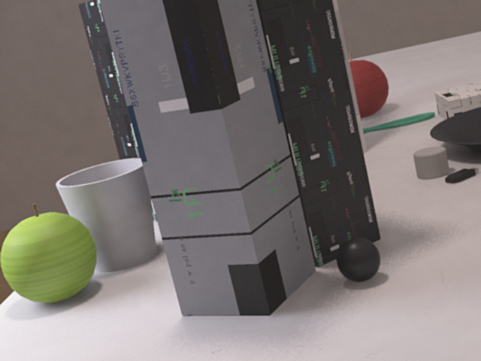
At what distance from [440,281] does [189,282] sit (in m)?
0.160

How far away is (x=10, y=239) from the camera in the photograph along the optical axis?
0.660 m

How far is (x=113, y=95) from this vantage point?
838 millimetres

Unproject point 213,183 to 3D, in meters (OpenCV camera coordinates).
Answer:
(-0.017, 0.002, 0.543)

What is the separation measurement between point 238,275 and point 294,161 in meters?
0.094

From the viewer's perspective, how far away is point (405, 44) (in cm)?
374.2

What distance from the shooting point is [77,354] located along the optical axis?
0.566 m

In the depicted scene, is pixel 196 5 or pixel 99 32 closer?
pixel 196 5

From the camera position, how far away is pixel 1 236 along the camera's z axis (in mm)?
3941

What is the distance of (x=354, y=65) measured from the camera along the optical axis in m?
1.082

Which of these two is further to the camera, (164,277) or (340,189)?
(164,277)

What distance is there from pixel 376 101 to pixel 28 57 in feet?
9.842

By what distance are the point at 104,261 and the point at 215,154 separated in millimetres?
223

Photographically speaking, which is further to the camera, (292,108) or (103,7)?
(292,108)

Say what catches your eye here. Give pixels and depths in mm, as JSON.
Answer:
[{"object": "plug", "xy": [461, 175], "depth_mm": 741}, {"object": "ball", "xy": [358, 259], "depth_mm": 560}]

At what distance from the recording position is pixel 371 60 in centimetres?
162.4

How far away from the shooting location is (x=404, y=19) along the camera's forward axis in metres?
3.717

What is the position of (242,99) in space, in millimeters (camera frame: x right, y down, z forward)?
(1, -50, 546)
